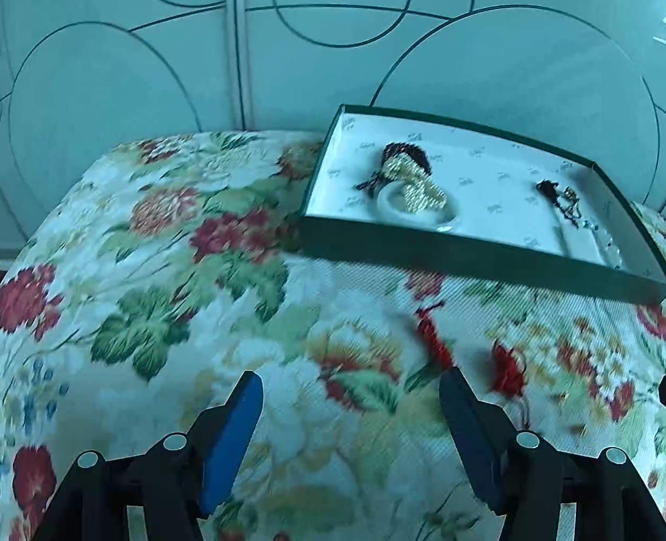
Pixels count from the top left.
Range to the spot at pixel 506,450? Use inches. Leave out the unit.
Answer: 2.6
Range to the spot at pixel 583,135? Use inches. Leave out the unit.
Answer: 12.9
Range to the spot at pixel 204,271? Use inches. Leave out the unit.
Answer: 8.2
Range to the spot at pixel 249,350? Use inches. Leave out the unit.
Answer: 6.7
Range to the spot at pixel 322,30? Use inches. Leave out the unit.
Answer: 11.7
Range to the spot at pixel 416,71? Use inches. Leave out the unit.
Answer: 12.7
